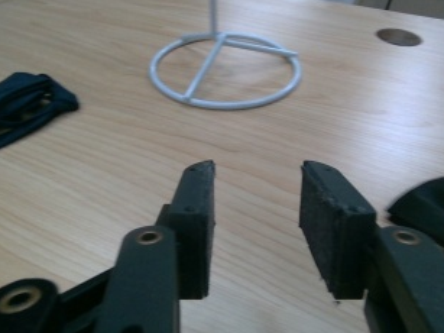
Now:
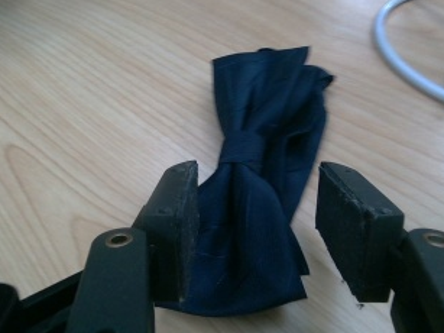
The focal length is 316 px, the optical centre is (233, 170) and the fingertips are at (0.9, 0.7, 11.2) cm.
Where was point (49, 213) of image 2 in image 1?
out of view
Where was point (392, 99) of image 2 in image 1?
[151, 105]
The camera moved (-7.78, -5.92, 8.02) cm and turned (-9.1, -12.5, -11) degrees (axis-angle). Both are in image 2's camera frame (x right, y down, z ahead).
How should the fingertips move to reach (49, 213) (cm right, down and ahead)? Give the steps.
Same point in image 1: out of view, so can't triangulate
Depth: about 12.8 cm
Right of the camera = (x - centre x) * depth / focal length = (49 - 233) * 12.8 / 316 = -7.5 cm
Down from the camera = (y - centre y) * depth / focal length = (213 - 170) * 12.8 / 316 = 1.7 cm
From the fingertips = (right, down, depth) - fingertips = (-7.5, 1.7, 12.8) - (0.9, 0.7, 11.2) = (-8.4, 1.0, 1.6) cm
Would closing now pinch that exact spot? no
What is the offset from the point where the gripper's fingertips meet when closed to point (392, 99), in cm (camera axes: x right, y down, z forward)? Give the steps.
Same point in image 1: (151, 105)
Lens distortion: small
Corrected for the turn = (151, 105) rotated by (9.1, 12.5, 11) degrees = (238, 45)
Parallax in x = 238 - 392 = -154 px
Pixels from centre = 238 - 233 = 5 px
Depth = (focal length * move right - pixels from centre * move ahead) / parallax = (316 * (-7.78) - 5 * 8.02) / (-154) = (-2458.48 - 40.1) / (-154) = -2498.58 / (-154) = 16.2 cm
Right of the camera = (x - centre x) * depth / focal length = (392 - 233) * 16.2 / 316 = 8.2 cm
Down from the camera = (y - centre y) * depth / focal length = (99 - 170) * 16.2 / 316 = -3.6 cm
From the fingertips = (right, down, depth) - fingertips = (8.2, -3.6, 16.2) - (0.9, 0.7, 11.2) = (7.3, -4.3, 5.0) cm
Would closing now pinch that exact spot? no
